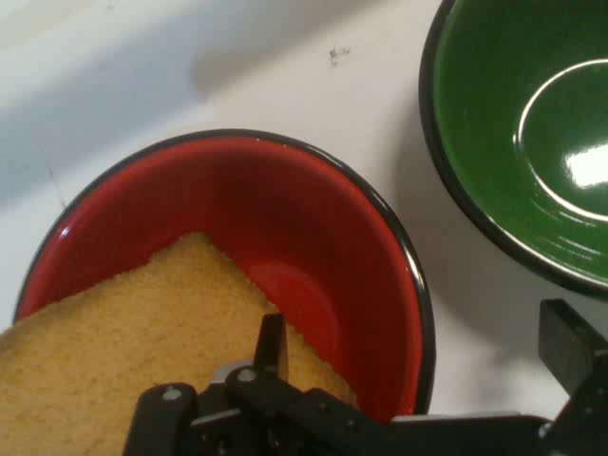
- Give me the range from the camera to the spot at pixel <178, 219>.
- 24.5 cm
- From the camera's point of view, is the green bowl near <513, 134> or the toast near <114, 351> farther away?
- the green bowl
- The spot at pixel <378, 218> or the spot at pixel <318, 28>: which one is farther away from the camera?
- the spot at pixel <318, 28>
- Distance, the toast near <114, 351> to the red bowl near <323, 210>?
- 9.2 cm
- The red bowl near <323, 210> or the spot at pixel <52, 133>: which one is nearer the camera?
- the red bowl near <323, 210>
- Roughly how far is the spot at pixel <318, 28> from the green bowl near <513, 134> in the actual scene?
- 11.0 cm
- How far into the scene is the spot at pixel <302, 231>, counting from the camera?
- 24.1 cm
